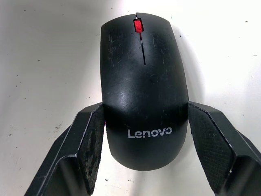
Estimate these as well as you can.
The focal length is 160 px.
Query: What's the distance to the cover at column 140, row 82 from the camera position? (in centimeters)
Result: 9.9
Query: Estimate, in the real 3D scene, the distance from the cover at column 140, row 82 to the surface at column 232, row 77. (in centimeters)
Result: 8.5
Query: Measure how far the surface at column 165, row 145 and the surface at column 79, row 132 are from each other. (in centimeters)
Result: 5.4
Query: As seen in the photo, which lies farther from the camera: the surface at column 168, row 82 or the surface at column 253, row 109?
Result: surface at column 253, row 109
Query: What's the z-distance of the surface at column 232, row 77 from the camera? (in centimeters)
Result: 13.2
Query: Give the depth of the surface at column 165, row 145 relative to the camera. (in centimeters)
Result: 9.7
